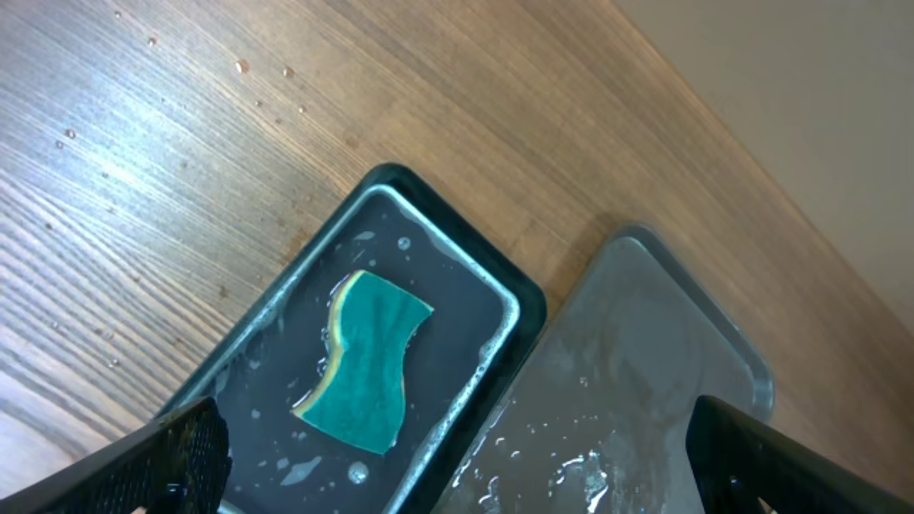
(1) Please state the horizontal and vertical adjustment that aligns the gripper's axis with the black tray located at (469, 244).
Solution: right: 0.4 inches and down: 3.6 inches
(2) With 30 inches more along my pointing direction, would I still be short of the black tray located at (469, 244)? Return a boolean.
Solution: false
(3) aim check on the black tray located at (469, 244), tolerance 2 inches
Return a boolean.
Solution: false
